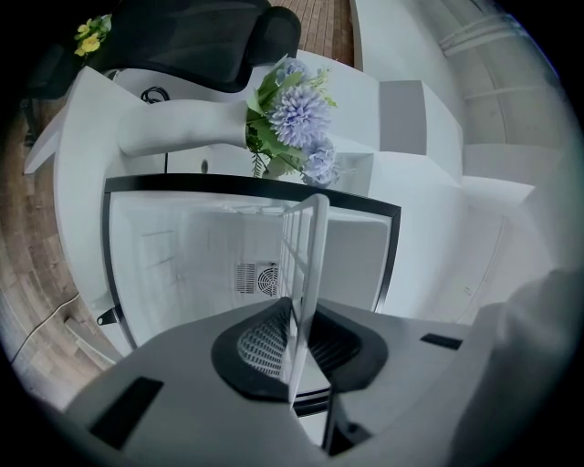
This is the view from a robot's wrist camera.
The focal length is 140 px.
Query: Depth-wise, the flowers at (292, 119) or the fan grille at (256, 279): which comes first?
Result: the flowers
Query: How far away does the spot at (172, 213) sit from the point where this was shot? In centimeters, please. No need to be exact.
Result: 25 centimeters
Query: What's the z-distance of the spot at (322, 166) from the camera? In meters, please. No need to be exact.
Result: 0.13 meters
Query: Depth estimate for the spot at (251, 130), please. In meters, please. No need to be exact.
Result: 0.15 meters
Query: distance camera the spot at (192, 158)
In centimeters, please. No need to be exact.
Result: 38 centimeters
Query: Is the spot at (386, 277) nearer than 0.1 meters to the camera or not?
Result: no
